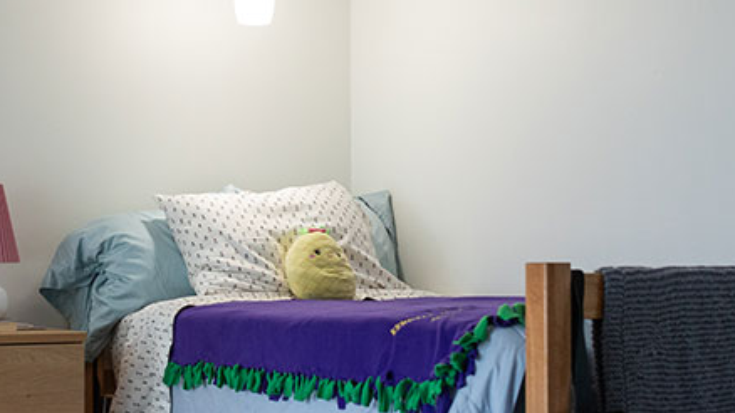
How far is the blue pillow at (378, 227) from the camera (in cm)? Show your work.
Edge pixels: (369, 192), (399, 278)
True size ≈ 26.7 cm
Apparent size = √((399 - 369)² + (278 - 192)²) = 91 px
Focal length ≈ 1370 px
Distance = focal length × true size / apparent size = 1370 × 26.7 / 91 = 402.0 cm
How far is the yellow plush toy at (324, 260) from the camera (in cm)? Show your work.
Edge pixels: (283, 271), (354, 271)
True size ≈ 18.4 cm
Apparent size = 354 - 283 = 71 px
Distance = focal length × true size / apparent size = 1370 × 18.4 / 71 = 355.0 cm
